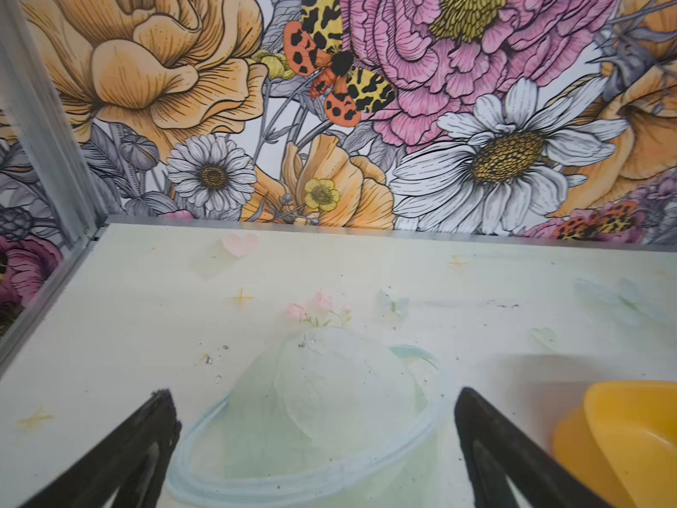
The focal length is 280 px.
Query: Measured from the camera, is the bin farther than pixel 96,246? (Y/N)
Result: N.
